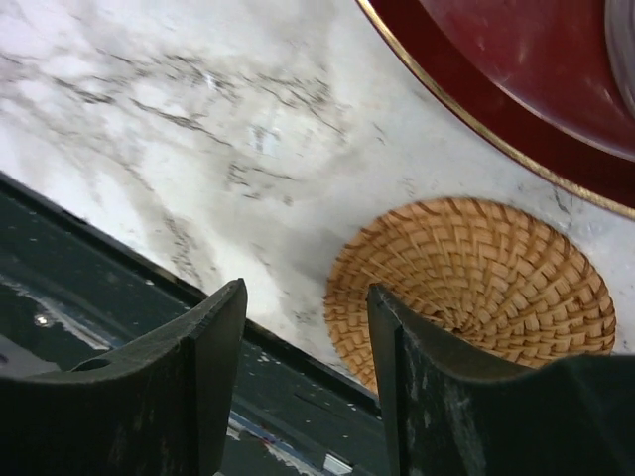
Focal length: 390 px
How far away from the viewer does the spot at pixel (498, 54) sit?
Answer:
Looks like 11.2 cm.
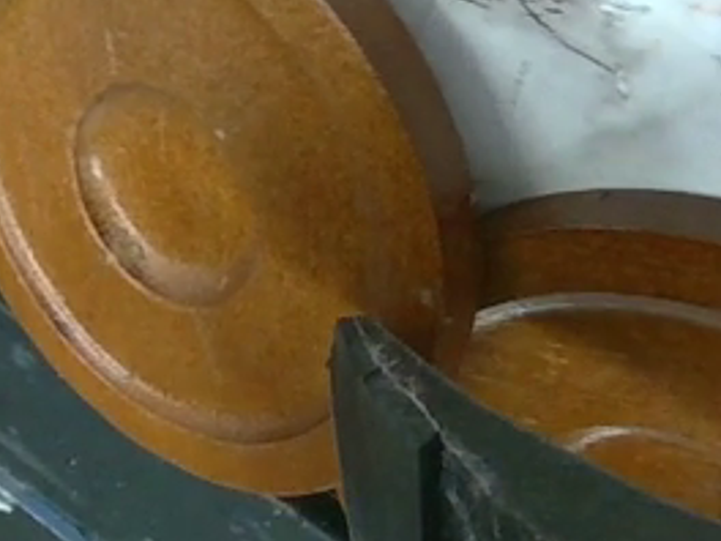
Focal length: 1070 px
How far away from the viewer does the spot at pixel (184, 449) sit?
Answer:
Looks like 19.9 cm.
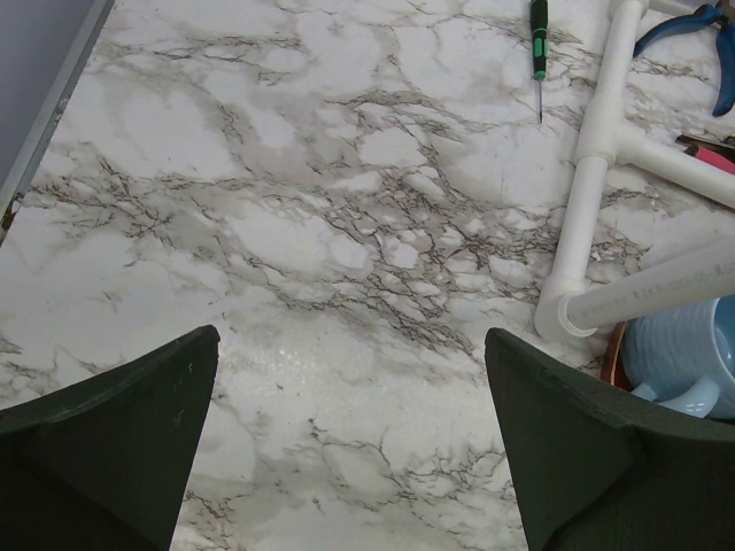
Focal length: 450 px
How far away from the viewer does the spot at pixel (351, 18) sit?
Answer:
Looks like 42.5 cm.
